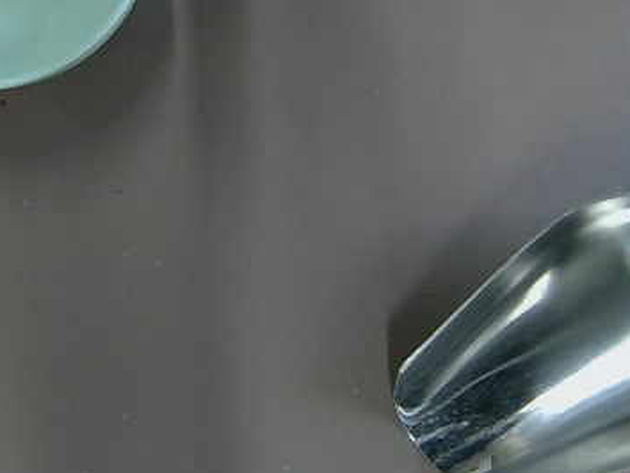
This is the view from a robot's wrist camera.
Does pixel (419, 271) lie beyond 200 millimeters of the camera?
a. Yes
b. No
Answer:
a.
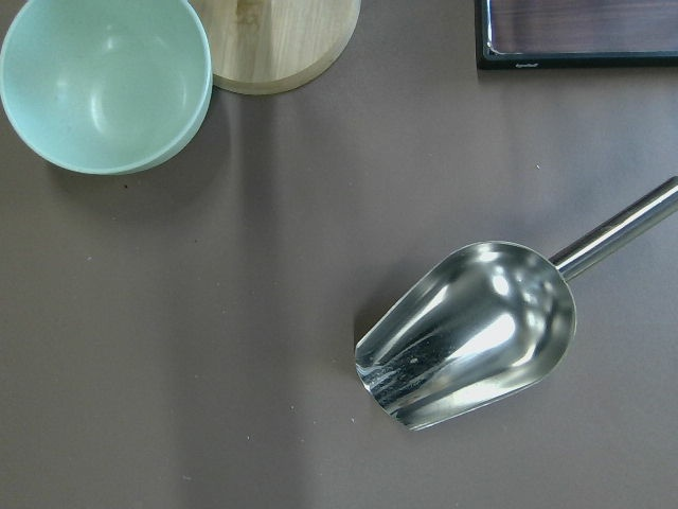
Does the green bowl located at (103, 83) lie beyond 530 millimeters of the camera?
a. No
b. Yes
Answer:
a.
